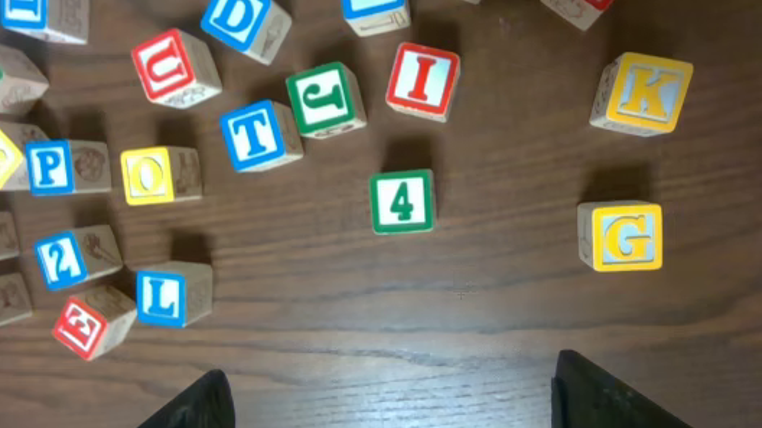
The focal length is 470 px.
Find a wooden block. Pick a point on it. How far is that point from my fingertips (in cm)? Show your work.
Where the fingertips would meet: pixel (378, 400), depth ~ 9.5 cm
Wooden block: pixel (100, 310), depth ~ 27.5 cm
Ahead = object depth - fingertip depth = 27.5 - 9.5 = 18.0 cm
Right of the fingertips ~ -16.5 cm
Down from the fingertips ~ 1.4 cm
Distance = sqrt(ahead**2 + right**2 + down**2) = sqrt(18.0**2 + (-16.5)**2 + 1.4**2) = 24.5 cm
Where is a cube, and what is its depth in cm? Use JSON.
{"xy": [247, 22], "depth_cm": 23.5}
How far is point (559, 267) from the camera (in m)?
0.251
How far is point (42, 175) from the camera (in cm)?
26.7
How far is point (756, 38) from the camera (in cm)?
22.2
